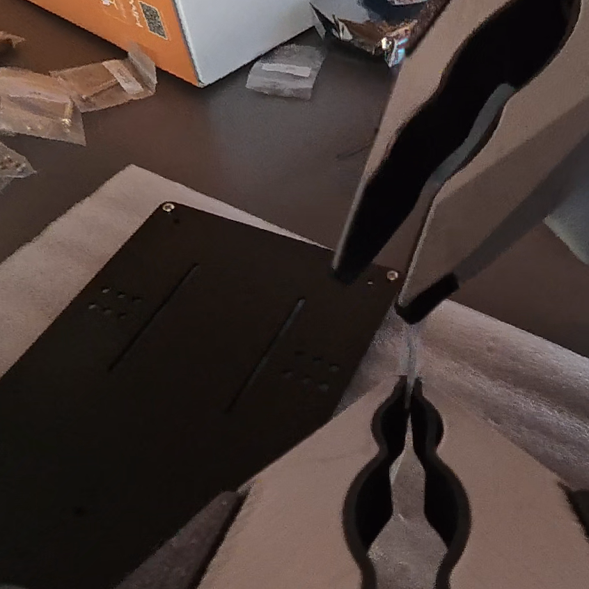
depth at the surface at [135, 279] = 287 mm
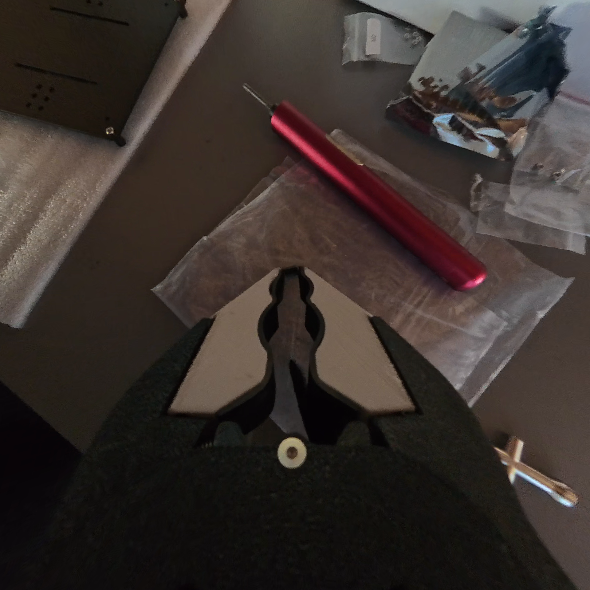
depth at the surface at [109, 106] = 173 mm
